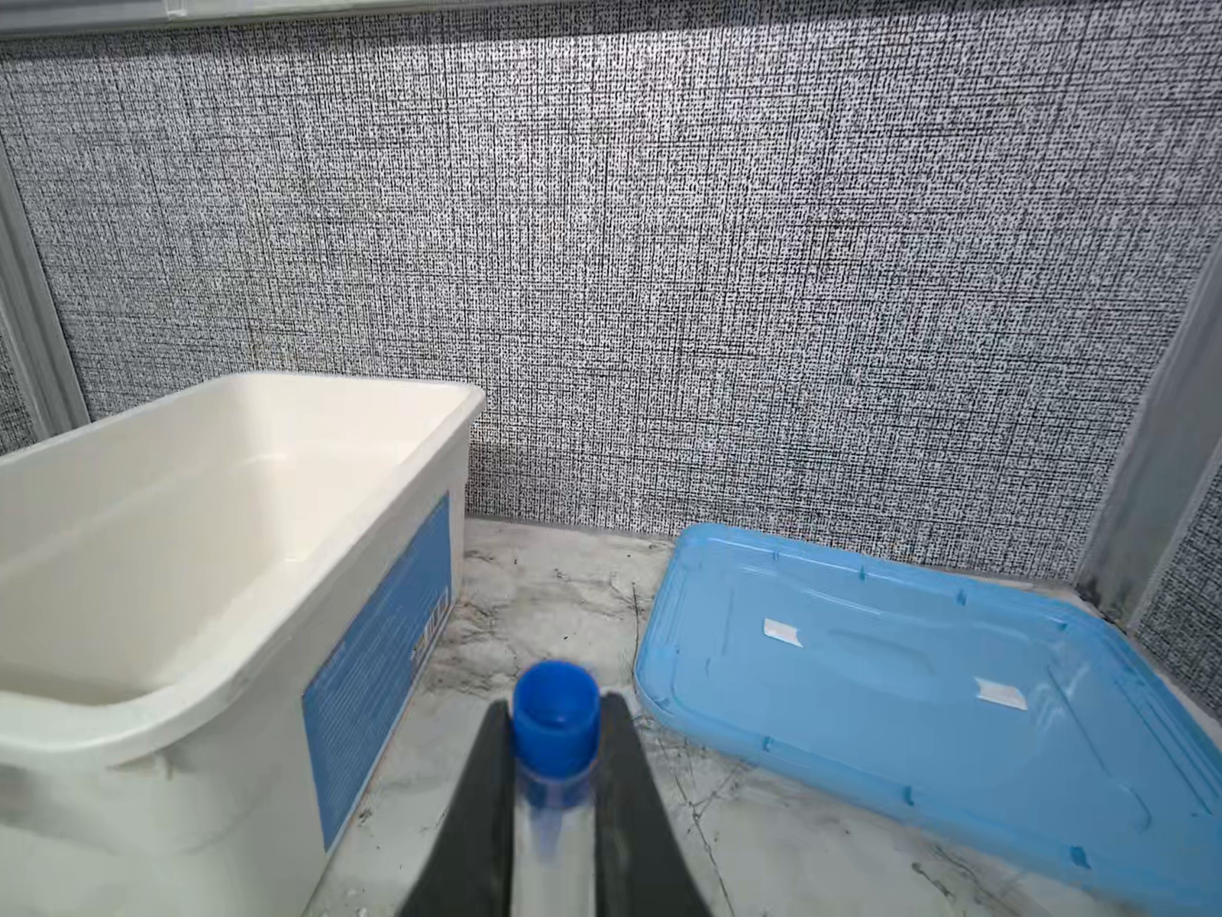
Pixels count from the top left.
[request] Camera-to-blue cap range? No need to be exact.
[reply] 9 cm
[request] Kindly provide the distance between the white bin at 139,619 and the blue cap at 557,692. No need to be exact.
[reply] 39 cm
